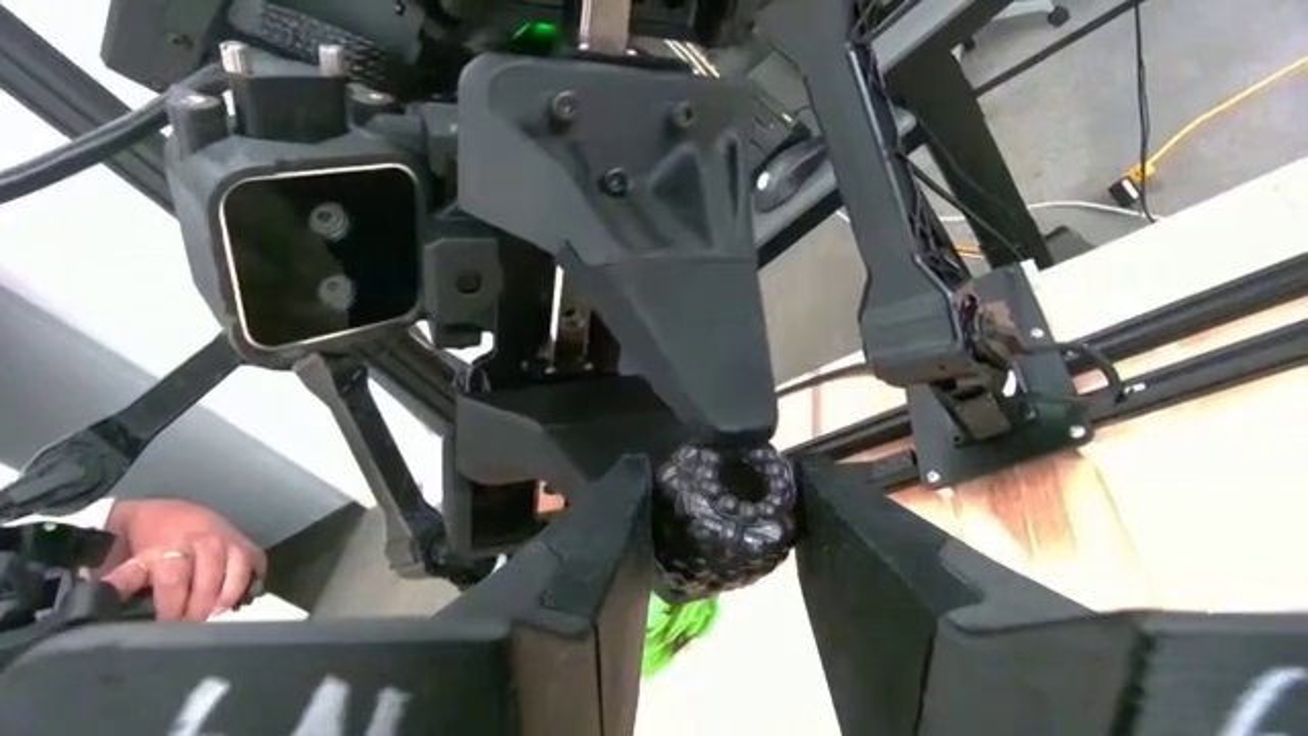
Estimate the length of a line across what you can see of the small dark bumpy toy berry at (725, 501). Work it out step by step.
Real span ≈ 2.2 cm
Edge pixels: (725, 444), (725, 591)
Span in pixels = 591 - 444 = 147 px
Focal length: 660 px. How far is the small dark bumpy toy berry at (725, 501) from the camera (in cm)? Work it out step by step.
Depth = focal length × real span / span in pixels = 660 × 2.2 / 147 = 9.9 cm
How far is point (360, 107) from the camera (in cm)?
12.9
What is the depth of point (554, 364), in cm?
15.1
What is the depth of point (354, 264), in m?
0.127
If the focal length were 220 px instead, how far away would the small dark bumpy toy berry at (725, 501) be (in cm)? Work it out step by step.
Depth = focal length × real span / span in pixels = 220 × 2.2 / 147 = 3.3 cm
